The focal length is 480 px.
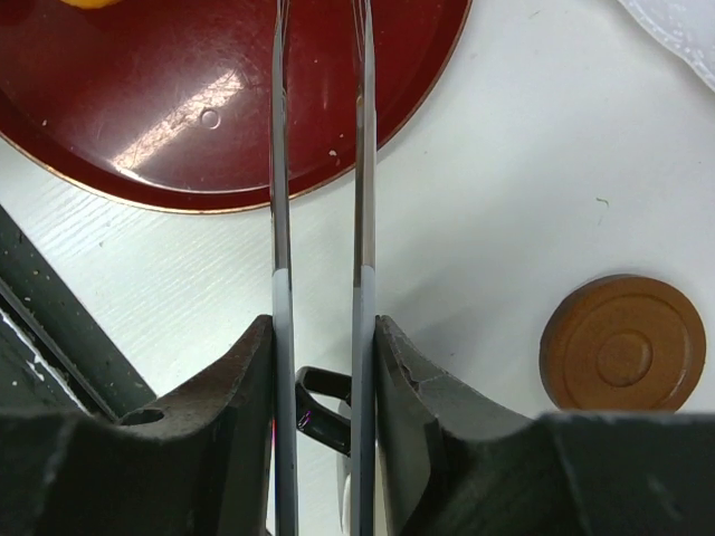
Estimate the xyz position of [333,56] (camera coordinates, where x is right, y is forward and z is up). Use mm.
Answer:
(-14, 279, 123)

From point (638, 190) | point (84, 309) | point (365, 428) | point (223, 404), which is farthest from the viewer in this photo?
point (638, 190)

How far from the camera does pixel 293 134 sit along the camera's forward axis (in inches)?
11.14

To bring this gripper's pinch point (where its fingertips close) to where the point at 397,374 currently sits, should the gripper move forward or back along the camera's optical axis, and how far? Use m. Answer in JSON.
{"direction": "back", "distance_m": 0.053}

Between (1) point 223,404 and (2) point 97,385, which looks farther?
(2) point 97,385

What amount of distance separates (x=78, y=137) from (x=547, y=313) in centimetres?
31.0

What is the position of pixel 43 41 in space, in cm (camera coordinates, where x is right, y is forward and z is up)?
(-17.6, 25.8, 12.6)

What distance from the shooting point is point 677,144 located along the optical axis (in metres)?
0.316

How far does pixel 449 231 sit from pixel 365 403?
0.205 meters

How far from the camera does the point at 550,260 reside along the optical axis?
319mm

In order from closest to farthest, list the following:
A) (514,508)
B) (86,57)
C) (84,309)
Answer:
(514,508) < (86,57) < (84,309)

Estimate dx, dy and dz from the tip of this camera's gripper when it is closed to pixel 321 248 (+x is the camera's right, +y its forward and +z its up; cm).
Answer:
(-1.3, 15.1, 2.9)

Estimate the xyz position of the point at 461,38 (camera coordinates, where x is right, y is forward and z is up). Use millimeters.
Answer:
(61, 289, 136)

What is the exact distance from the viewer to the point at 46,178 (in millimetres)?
273

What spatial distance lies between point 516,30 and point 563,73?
0.039 meters

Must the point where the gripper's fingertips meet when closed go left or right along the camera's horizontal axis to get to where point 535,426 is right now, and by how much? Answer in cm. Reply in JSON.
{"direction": "right", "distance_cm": 2.3}

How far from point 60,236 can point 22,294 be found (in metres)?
0.047

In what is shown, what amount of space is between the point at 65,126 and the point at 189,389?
24.8 centimetres

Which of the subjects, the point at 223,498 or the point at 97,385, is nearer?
the point at 223,498

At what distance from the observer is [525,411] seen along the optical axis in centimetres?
33.6

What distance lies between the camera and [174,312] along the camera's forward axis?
0.295 m

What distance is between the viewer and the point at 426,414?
0.244 feet

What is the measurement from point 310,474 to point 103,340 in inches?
6.36

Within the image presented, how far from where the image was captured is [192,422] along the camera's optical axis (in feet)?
0.227

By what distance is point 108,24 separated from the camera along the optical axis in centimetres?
26.1

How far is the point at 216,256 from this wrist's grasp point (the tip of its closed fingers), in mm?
165
